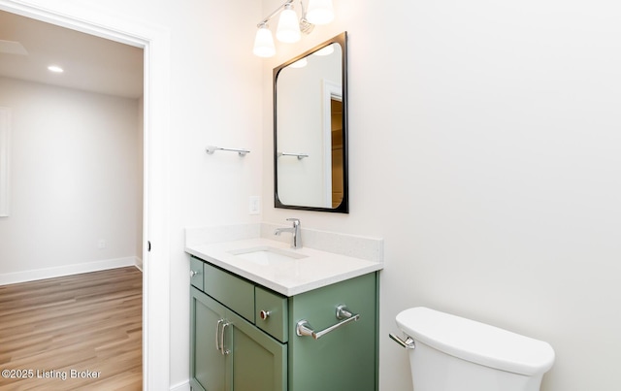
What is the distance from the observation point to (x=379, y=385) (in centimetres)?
133

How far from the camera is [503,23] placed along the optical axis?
967 millimetres

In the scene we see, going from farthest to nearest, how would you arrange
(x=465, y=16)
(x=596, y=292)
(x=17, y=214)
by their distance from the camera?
(x=17, y=214) → (x=465, y=16) → (x=596, y=292)

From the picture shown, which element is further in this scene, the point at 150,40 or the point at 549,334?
the point at 150,40

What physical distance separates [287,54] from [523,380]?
71.2 inches

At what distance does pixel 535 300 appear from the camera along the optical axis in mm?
908

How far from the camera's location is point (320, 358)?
1104 millimetres

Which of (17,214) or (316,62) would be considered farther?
(17,214)

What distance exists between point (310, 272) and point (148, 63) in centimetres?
132

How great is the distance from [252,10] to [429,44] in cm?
129

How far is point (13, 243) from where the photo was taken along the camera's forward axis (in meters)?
3.46

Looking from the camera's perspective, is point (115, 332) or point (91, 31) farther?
point (115, 332)

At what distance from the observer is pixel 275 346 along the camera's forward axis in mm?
1060

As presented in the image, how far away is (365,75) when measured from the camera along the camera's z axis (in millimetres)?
1381

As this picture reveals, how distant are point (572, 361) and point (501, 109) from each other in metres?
0.76

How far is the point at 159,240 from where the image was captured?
1.57 metres

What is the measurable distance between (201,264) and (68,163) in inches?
133

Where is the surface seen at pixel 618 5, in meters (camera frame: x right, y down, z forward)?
(0.79, -0.49, 0.78)

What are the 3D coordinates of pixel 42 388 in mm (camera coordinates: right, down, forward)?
(-1552, 1117, 1747)

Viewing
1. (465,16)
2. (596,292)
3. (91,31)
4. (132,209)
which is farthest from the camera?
(132,209)

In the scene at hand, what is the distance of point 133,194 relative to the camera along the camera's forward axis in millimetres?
4312

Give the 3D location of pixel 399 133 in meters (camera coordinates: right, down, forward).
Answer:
(0.37, -0.26, 1.25)

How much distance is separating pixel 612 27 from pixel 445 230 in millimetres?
712
